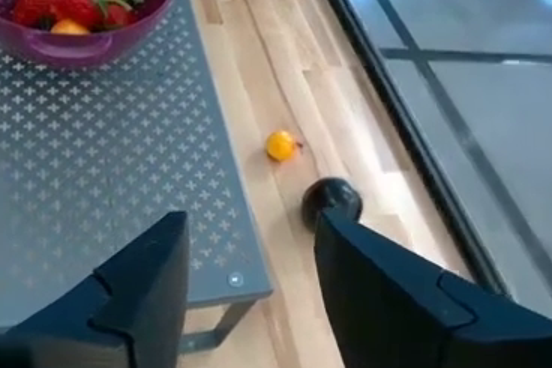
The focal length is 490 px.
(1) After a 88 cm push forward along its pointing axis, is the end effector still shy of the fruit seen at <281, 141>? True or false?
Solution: False.
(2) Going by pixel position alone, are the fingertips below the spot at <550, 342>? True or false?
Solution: False.
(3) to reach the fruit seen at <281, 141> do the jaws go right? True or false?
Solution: True.
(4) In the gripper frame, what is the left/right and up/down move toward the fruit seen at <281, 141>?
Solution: 5.8 cm to the right, 11.9 cm down.
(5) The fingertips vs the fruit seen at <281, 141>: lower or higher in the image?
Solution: Lower.
